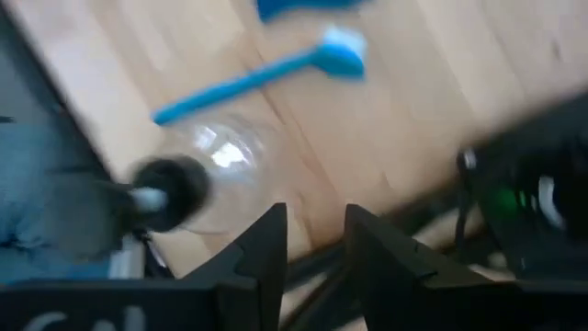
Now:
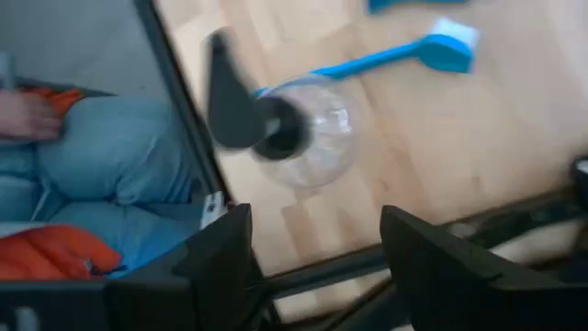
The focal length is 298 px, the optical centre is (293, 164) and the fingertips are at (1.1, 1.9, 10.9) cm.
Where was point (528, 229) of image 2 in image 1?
[431, 218]
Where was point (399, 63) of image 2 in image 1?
[297, 72]
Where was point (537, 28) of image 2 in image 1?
[416, 30]
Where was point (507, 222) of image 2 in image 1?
[413, 215]
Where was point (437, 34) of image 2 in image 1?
[329, 44]
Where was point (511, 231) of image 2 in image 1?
[417, 222]
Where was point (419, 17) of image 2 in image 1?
[312, 22]
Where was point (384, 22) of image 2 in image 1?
[278, 29]
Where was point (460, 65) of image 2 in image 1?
[354, 72]
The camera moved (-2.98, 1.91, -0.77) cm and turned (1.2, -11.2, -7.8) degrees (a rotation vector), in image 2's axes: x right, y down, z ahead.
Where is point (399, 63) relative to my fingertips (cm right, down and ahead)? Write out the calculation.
Same point in image 1: (297, 72)
Lens distortion: small
Corrected for the turn = (297, 72) rotated by (-1.2, 11.2, 7.8) degrees = (368, 82)
Disparity in x = 368 - 399 = -31 px
Pixels from centre = 368 - 293 = 75 px
Depth = (focal length * move right - pixels from centre * move ahead) / disparity = (298 * (-2.98) - 75 * (-0.77)) / (-31) = (-888.04 - (-57.75)) / (-31) = -830.29 / (-31) = 26.8 cm
Right of the camera = (x - centre x) * depth / focal length = (399 - 293) * 26.8 / 298 = 9.5 cm
Down from the camera = (y - centre y) * depth / focal length = (63 - 164) * 26.8 / 298 = -9.1 cm
From the fingertips = (right, down, depth) - fingertips = (9.5, -9.1, 26.8) - (1.1, 1.9, 10.9) = (8.4, -11.0, 15.9) cm
Between the fingers? no
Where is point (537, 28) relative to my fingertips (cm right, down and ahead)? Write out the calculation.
Same point in image 1: (416, 30)
Lens distortion: small, but there's too little parallax to triangulate reliably
Depth by eye ≈ 23.9 cm
Right of the camera ≈ 19.9 cm
Down from the camera ≈ -11.0 cm
From the fingertips = (right, down, depth) - fingertips = (19.9, -11.0, 23.9) - (1.1, 1.9, 10.9) = (18.8, -12.9, 13.0) cm
Between the fingers? no
